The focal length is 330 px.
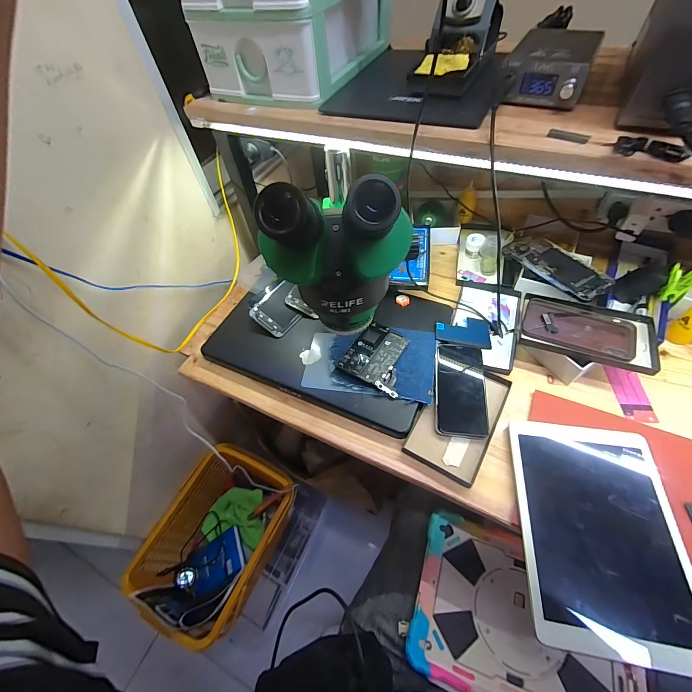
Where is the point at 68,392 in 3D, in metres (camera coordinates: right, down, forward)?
(-0.412, 0.069, 0.488)

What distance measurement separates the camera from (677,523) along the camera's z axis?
0.370 metres

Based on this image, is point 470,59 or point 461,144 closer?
point 461,144

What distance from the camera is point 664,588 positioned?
335 millimetres

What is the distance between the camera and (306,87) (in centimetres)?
40.1

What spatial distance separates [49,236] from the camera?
0.406m

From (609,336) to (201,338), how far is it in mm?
666

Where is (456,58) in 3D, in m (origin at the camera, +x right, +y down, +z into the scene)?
(0.134, -0.347, 0.396)

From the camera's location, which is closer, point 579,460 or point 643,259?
point 579,460

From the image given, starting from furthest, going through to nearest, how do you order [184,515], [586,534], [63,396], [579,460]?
[184,515]
[63,396]
[579,460]
[586,534]

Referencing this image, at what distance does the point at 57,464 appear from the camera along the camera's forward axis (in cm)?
50.2

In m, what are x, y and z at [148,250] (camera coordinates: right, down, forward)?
(-0.325, -0.157, 0.539)

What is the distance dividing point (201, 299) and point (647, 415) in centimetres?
76.0

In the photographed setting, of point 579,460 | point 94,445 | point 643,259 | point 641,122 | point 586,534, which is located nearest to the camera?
point 641,122

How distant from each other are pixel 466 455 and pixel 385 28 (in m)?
0.659

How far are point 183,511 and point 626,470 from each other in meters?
0.856

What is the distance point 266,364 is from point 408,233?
35.3 centimetres

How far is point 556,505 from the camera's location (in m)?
0.391

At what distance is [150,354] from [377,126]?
533mm

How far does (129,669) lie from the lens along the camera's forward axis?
32.35 inches

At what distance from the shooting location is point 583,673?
0.380 m

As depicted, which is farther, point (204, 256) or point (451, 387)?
point (204, 256)

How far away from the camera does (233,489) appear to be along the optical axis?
87.5 cm
